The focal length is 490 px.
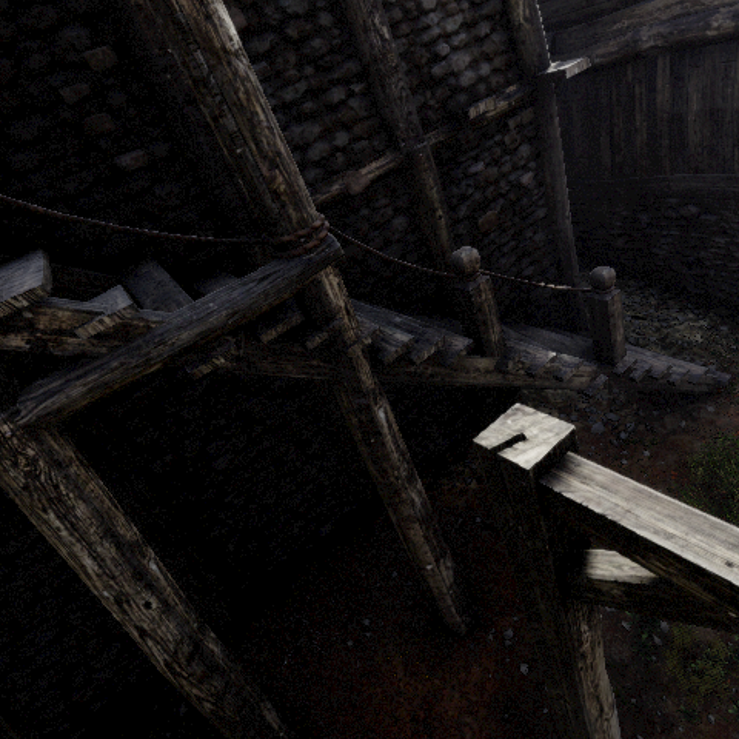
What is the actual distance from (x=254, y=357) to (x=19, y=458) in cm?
161

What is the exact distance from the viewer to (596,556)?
86.0 inches

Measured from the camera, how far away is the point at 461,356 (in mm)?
4735

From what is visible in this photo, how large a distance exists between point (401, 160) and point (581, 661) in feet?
18.3

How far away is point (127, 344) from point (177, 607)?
221 centimetres

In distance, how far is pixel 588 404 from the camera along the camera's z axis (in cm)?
849

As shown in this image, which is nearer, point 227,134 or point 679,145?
point 227,134

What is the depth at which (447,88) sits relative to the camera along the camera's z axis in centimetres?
637

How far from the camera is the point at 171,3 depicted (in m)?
2.86

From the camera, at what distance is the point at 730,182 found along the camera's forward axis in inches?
326

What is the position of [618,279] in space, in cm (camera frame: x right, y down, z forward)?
(545, -200, 1075)

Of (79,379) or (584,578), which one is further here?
(79,379)

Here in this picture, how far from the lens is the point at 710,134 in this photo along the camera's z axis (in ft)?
26.9

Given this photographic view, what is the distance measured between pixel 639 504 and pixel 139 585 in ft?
11.5

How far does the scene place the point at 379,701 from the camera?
5.89 metres

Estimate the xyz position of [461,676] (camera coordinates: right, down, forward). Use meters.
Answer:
(1.07, 3.58, 5.89)

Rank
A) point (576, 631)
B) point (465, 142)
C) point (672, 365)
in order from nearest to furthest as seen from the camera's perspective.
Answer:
point (576, 631)
point (465, 142)
point (672, 365)

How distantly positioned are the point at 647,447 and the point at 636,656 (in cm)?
315

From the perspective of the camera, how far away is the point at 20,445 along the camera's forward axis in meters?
3.06

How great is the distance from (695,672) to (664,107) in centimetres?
861

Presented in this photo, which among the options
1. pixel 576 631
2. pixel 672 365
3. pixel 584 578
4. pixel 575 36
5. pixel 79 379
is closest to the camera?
pixel 584 578

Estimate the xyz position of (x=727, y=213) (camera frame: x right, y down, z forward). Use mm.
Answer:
(6286, -2760, 8580)

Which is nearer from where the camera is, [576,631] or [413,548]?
[576,631]
